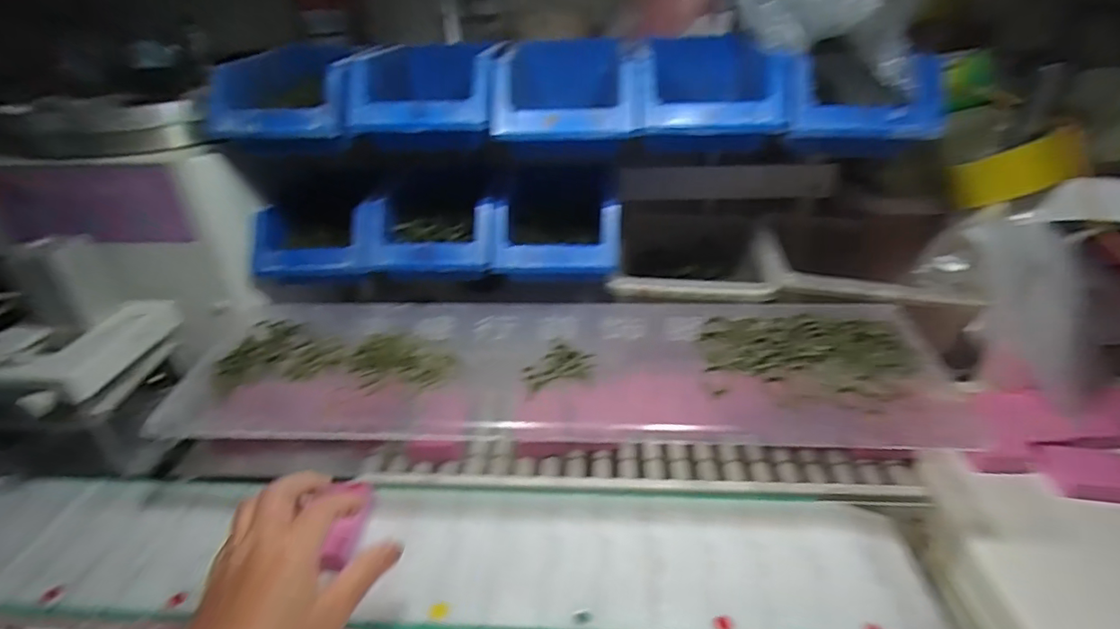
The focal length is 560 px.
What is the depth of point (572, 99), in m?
0.502
